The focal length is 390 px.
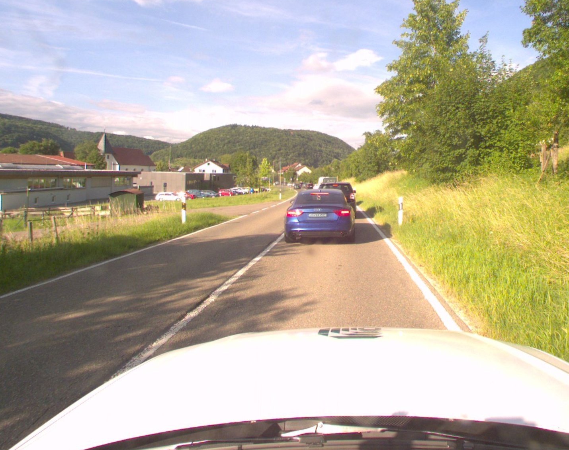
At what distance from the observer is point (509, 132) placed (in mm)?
19593

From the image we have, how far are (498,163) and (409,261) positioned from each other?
41.7ft

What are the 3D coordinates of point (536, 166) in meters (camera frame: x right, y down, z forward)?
(11.57, -2.57, 16.02)

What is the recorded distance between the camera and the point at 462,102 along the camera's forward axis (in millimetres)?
17746

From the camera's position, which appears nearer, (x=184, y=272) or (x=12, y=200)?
(x=184, y=272)

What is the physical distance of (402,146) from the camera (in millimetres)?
28544

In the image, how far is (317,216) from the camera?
31.0 feet

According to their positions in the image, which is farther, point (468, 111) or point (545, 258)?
point (468, 111)

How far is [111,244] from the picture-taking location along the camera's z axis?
9678 millimetres

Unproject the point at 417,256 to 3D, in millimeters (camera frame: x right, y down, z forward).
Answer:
(2615, 614, 7322)

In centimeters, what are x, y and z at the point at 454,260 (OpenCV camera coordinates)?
(296, 62, 643)

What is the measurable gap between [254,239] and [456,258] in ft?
19.4

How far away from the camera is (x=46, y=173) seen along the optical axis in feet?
194

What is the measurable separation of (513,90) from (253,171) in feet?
159

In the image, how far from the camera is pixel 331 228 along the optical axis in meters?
9.18

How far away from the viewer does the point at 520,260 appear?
20.9 ft

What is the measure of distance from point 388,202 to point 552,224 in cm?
1504

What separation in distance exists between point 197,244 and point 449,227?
21.4ft

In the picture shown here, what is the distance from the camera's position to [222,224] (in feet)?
50.2

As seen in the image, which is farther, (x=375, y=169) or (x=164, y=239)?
(x=375, y=169)

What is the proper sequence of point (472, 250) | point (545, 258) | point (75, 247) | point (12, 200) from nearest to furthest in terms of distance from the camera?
point (545, 258)
point (472, 250)
point (75, 247)
point (12, 200)

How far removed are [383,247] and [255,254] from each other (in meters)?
2.92

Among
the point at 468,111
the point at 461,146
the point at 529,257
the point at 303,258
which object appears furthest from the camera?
the point at 461,146
